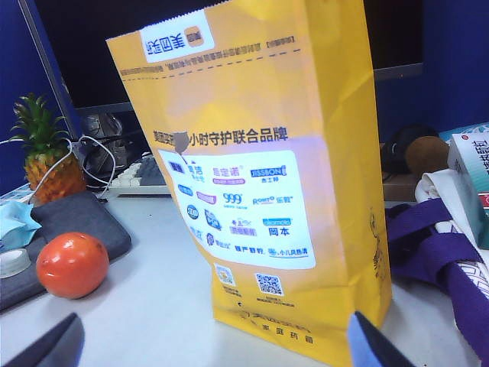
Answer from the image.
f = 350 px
depth from camera for the bag at (250, 92)
Answer in inches. Tell me briefly.
Around 7.4 inches.

how far sideways is the bag at (250, 92) from the tool tip
Answer in inches. Tell me briefly.
0.3 inches right to line up with the bag at (250, 92).

Robot, how far up or down in your own frame do you need to shift to line up with the bag at (250, 92)? Answer in inches. Tell me briefly.
1.0 inches up in the tool frame.

